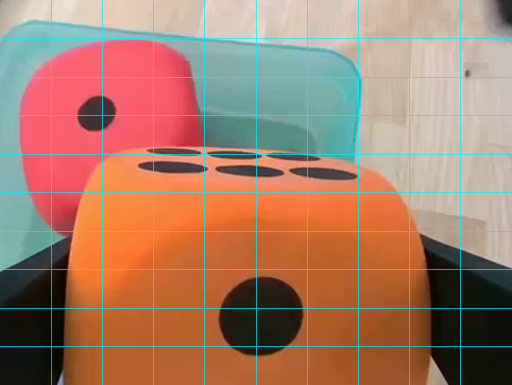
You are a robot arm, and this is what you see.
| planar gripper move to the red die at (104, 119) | Left 5 cm, up 2 cm |
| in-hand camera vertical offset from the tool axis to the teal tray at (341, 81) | Up 2 cm |
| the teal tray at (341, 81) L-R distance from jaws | Right 8 cm |
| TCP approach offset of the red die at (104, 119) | 7 cm |
